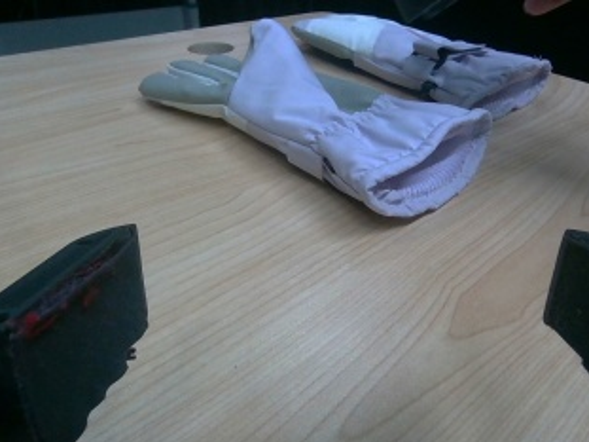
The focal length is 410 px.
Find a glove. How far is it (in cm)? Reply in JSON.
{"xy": [472, 76], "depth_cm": 31.3}
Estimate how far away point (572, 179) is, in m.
0.257
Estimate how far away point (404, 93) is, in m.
0.357
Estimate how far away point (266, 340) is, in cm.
15.3
